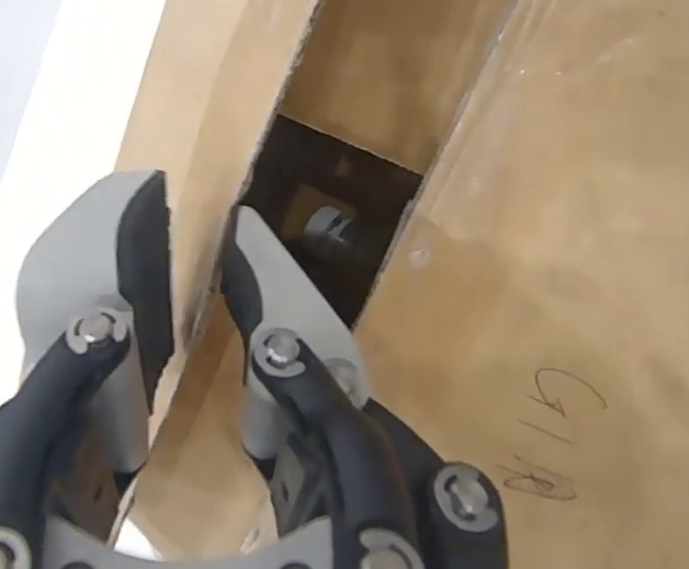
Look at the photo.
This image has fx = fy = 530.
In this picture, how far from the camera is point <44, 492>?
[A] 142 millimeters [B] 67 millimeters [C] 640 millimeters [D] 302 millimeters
[B]
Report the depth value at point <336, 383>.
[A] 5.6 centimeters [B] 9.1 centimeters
[B]
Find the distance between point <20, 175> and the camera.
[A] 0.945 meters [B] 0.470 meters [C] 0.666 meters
[B]
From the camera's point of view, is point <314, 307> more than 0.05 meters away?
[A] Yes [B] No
[A]
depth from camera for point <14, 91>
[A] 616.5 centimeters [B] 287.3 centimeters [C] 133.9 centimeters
[C]
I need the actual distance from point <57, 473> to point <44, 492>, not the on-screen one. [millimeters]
4 millimeters
